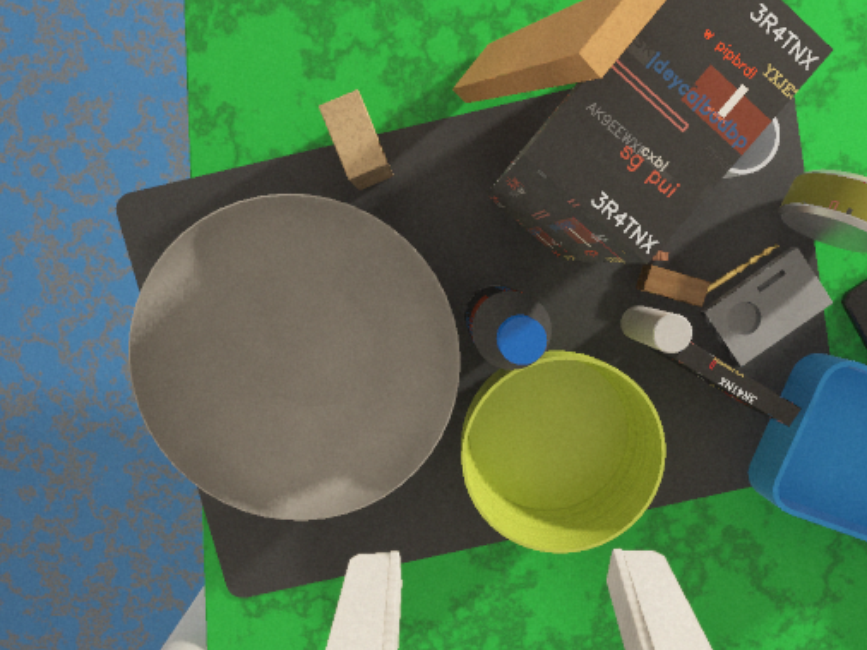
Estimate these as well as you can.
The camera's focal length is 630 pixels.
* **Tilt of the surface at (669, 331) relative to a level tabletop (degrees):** 0
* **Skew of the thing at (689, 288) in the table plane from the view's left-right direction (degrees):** 15
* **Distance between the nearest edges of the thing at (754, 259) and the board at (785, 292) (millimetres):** 7
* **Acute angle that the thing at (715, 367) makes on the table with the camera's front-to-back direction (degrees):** 55
